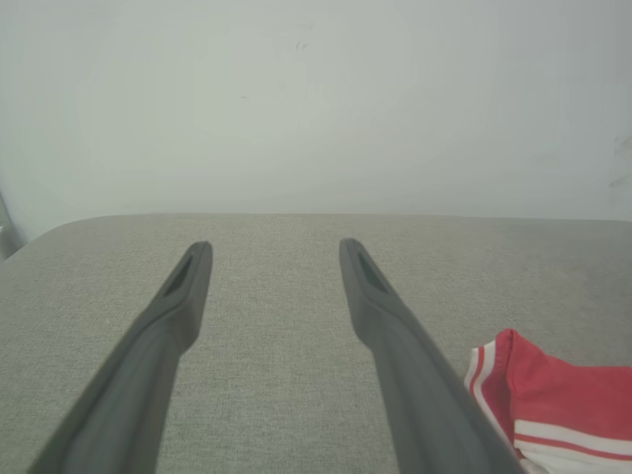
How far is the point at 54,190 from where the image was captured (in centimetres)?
65.1

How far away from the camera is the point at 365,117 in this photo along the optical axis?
2.093 feet

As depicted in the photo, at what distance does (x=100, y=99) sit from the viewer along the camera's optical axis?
571mm

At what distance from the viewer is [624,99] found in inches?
26.60

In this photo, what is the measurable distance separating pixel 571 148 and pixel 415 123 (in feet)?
1.191

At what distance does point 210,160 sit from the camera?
64.8 centimetres

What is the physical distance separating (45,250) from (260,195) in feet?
1.297

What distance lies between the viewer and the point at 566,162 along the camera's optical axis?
2.404 feet

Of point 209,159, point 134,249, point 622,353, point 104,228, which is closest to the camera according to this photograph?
point 622,353

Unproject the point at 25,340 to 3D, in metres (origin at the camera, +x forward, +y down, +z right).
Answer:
(0.257, 0.091, -0.254)

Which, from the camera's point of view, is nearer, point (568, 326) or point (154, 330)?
point (154, 330)

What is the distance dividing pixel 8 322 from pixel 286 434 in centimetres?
28.2

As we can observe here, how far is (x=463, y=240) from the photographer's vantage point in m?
0.464

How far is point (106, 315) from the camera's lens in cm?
28.9

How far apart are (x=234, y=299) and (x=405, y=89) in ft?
1.719

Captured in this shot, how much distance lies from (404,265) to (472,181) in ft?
1.451

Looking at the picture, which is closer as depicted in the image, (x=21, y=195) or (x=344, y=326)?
(x=344, y=326)

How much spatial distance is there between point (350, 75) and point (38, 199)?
2.362 ft

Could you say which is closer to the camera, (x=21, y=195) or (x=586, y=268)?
(x=586, y=268)

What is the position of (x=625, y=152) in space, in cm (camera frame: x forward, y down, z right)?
(73.6, -18.9, 69.1)

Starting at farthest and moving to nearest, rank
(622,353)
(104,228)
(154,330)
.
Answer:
(104,228) > (622,353) > (154,330)

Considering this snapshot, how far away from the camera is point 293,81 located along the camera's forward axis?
1.944 ft

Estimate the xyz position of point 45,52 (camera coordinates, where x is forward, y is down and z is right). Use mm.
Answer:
(522, -337, -492)
